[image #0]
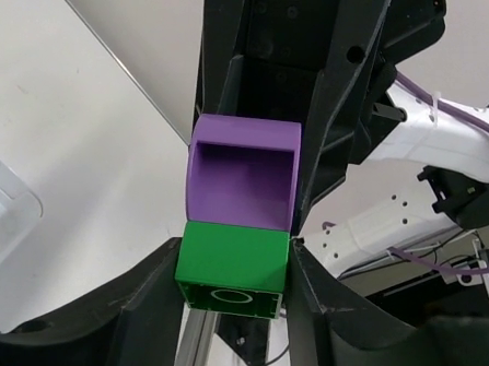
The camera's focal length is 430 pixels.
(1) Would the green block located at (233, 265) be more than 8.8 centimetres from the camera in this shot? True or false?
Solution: True.
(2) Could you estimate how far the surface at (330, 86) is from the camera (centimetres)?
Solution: 18.0 centimetres.
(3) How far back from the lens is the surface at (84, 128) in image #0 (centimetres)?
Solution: 57.3 centimetres.
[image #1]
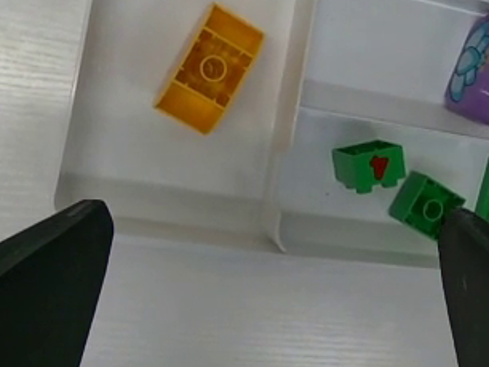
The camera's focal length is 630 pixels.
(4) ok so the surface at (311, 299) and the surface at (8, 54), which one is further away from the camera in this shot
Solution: The surface at (311, 299).
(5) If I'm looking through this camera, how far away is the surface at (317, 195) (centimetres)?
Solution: 37.5 centimetres.
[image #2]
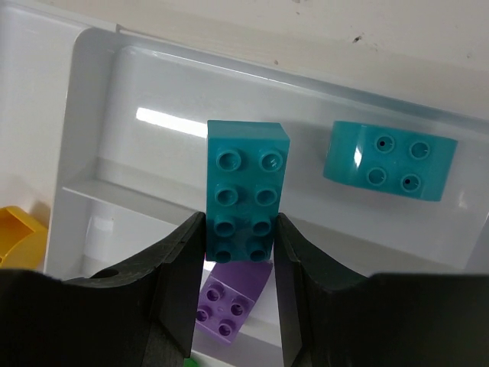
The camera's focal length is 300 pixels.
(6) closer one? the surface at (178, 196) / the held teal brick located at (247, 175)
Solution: The held teal brick located at (247, 175).
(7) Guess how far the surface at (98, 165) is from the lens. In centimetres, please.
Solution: 21.9 centimetres.
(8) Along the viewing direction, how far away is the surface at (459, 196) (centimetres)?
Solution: 17.8 centimetres.
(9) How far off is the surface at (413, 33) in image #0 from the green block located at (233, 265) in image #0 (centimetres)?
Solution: 23.3 centimetres.
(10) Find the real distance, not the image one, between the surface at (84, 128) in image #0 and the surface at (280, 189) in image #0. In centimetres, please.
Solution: 49.8 centimetres.
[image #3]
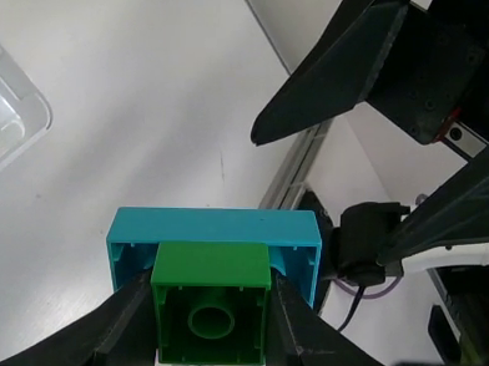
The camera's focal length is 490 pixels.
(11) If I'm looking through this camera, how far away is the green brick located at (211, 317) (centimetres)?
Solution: 13.9 centimetres.
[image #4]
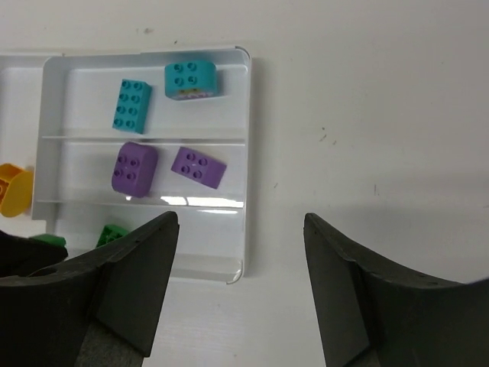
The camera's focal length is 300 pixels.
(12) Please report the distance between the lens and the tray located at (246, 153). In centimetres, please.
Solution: 35.6 centimetres.
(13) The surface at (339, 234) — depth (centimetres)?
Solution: 11.1 centimetres.
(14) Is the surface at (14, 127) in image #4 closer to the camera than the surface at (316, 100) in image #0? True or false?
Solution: False.
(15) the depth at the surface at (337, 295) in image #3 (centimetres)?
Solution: 68.8 centimetres.
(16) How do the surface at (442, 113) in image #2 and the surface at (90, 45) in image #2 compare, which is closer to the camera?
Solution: The surface at (442, 113) in image #2.
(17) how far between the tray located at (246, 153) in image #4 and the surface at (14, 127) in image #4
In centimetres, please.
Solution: 33.2 centimetres.
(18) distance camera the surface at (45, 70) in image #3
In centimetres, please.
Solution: 41.3 centimetres.
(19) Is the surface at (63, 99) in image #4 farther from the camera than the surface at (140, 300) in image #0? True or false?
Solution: True.
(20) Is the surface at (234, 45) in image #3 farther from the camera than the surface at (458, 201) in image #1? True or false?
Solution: True.
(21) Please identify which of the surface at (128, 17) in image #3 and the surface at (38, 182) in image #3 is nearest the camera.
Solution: The surface at (38, 182) in image #3.
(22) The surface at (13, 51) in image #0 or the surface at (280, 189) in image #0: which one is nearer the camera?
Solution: The surface at (280, 189) in image #0.
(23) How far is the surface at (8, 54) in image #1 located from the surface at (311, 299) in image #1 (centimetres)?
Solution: 22.1 centimetres.
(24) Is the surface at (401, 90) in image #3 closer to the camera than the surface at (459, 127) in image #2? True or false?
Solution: False.
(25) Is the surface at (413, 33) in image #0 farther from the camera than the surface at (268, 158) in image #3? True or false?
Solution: False.
